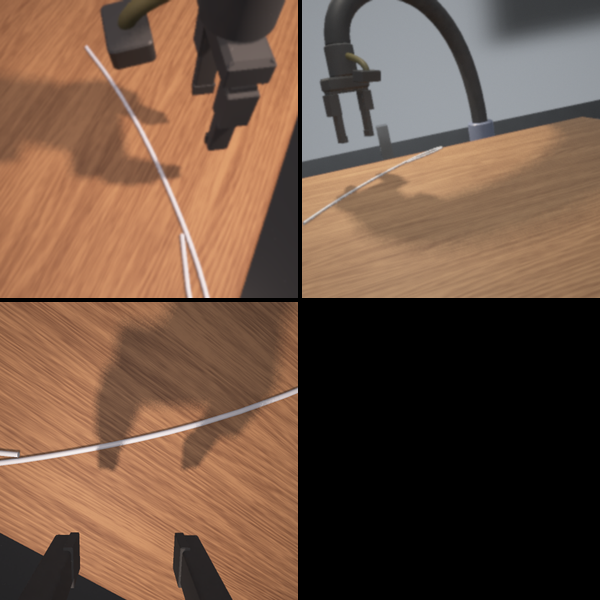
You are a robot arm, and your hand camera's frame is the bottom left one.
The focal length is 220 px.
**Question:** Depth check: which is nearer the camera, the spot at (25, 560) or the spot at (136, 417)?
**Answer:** the spot at (136, 417)

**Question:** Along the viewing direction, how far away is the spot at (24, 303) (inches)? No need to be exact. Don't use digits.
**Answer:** seven inches

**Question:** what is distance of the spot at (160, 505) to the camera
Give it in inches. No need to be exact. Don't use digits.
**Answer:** nine inches

